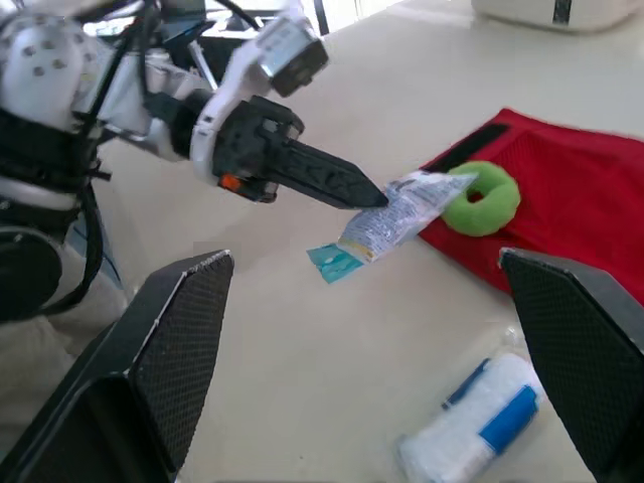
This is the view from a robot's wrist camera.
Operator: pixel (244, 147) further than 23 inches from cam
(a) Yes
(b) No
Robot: (b)
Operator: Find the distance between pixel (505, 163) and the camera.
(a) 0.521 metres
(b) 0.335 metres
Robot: (b)
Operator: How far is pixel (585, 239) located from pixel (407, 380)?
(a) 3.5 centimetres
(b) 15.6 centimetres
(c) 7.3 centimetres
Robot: (b)
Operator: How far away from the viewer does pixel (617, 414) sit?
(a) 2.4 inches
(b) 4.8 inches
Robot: (a)
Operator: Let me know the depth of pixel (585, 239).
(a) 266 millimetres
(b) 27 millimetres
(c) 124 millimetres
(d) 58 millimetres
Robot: (a)
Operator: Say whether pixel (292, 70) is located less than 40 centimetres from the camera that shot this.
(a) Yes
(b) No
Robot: (a)
